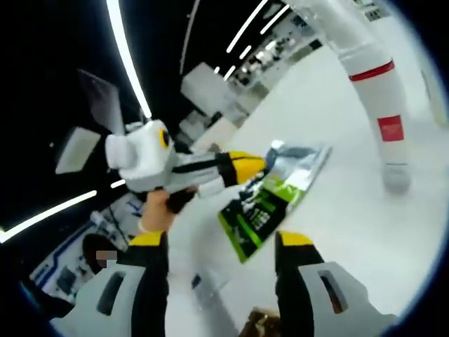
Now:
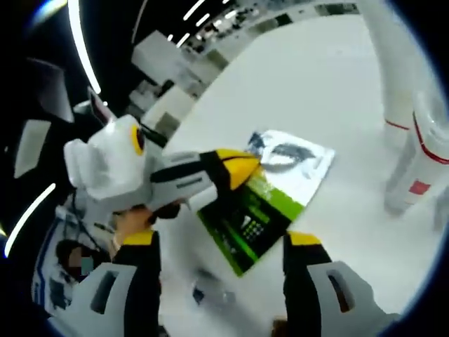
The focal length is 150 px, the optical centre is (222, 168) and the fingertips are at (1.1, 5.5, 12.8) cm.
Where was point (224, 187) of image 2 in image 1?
[231, 180]
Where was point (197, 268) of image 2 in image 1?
[206, 259]
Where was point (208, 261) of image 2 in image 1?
[217, 251]
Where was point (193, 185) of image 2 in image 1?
[205, 176]
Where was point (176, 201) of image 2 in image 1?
[189, 187]
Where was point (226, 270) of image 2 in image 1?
[231, 258]
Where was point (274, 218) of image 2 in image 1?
[279, 206]
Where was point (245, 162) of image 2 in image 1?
[253, 162]
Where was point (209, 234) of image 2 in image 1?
[222, 227]
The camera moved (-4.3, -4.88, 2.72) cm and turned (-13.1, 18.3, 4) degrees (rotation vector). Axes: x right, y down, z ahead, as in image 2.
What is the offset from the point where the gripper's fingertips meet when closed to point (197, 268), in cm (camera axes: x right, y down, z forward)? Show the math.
Match in image 1: (206, 259)
Lens distortion: too large to triangulate
Estimated depth ~ 16.6 cm
Right of the camera ~ -3.4 cm
Down from the camera ~ 13.5 cm
From the fingertips = (right, down, depth) - fingertips = (-3.4, 13.5, 16.6) - (1.1, 5.5, 12.8) = (-4.5, 8.0, 3.8) cm
Between the fingers? no
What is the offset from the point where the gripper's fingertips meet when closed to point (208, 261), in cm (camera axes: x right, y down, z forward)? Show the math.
Match in image 1: (217, 251)
Lens distortion: too large to triangulate
Estimated depth ~ 16.3 cm
Right of the camera ~ -1.8 cm
Down from the camera ~ 11.9 cm
From the fingertips = (right, down, depth) - fingertips = (-1.8, 11.9, 16.3) - (1.1, 5.5, 12.8) = (-2.9, 6.4, 3.5) cm
Between the fingers? no
